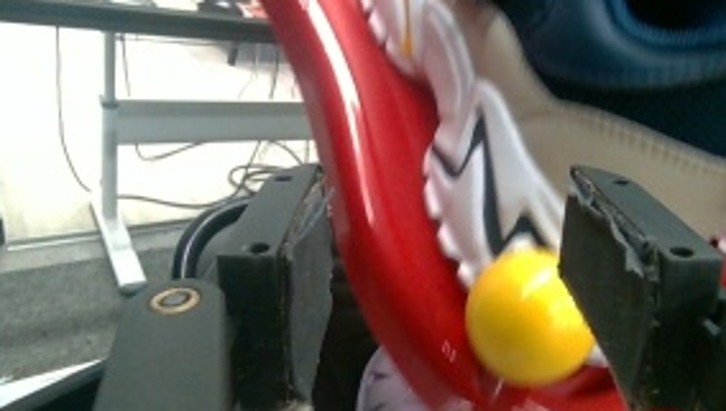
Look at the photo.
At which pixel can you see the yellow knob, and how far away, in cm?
[522, 320], 12.3 centimeters

